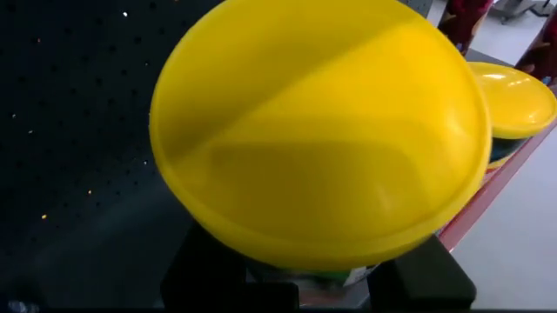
- Point <69, 146> — depth?
(1) 166 millimeters
(2) 302 millimeters
(3) 92 millimeters
- 2
- What's the spatial distance between point <69, 146> and point <137, 247>?
(1) 66 millimeters
(2) 274 millimeters
(3) 135 millimeters
- 3
- Where along the depth axis is point <8, 98>, counting from the camera?
(1) 159 millimeters
(2) 248 millimeters
(3) 102 millimeters
- 2
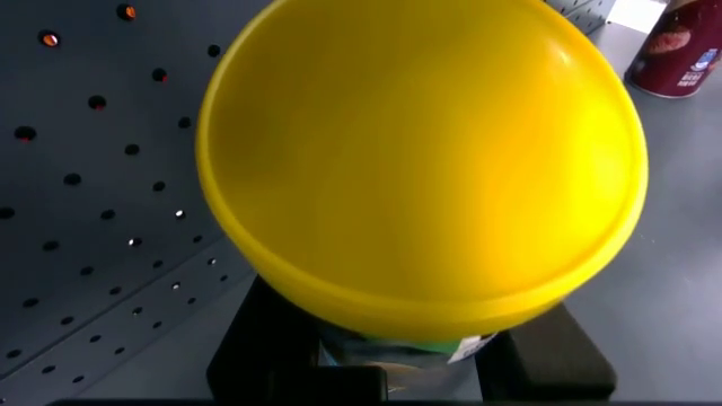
- Point <657, 88> — depth?
(1) 200 millimeters
(2) 645 millimeters
(3) 359 millimeters
- 3
- What's the spatial distance between point <29, 356> and point <648, 91>?
(1) 538 millimeters
(2) 147 millimeters
(3) 282 millimeters
- 1
- Where along the depth axis is point <70, 329>, counting from the camera?
(1) 100 millimeters
(2) 208 millimeters
- 2
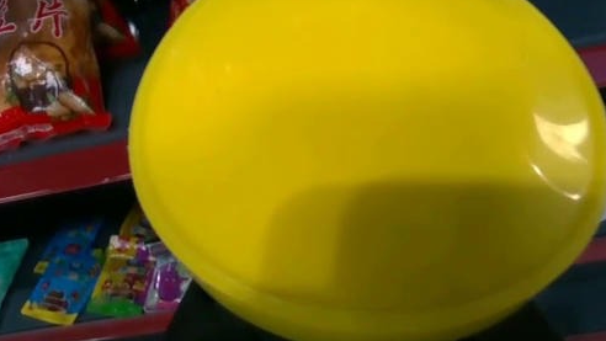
- Point <19, 171> — depth?
(1) 436 millimeters
(2) 732 millimeters
(3) 260 millimeters
- 1
- What's the spatial distance between point <158, 33> and point <78, 224>?
(1) 869 millimeters
(2) 534 millimeters
- 2
- Where along the depth axis is point <158, 33>, counting from the camera?
(1) 182 millimeters
(2) 552 millimeters
(3) 317 millimeters
- 2
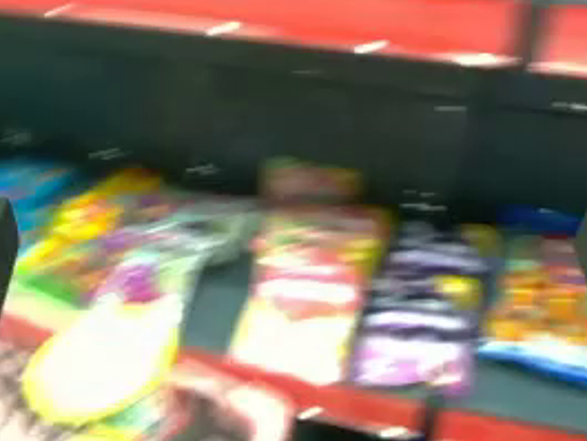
- Point <510, 269> — depth?
(1) 398 millimeters
(2) 196 millimeters
(3) 808 millimeters
(4) 97 millimeters
- 3
- What's the spatial distance between point <331, 216> and point <510, 269>?
(1) 123 millimeters
(2) 741 millimeters
(3) 408 millimeters
(4) 224 millimeters
- 4
- Where along the depth axis is point <12, 154>, counting from the camera?
(1) 4469 millimeters
(2) 2121 millimeters
(3) 1007 millimeters
- 3
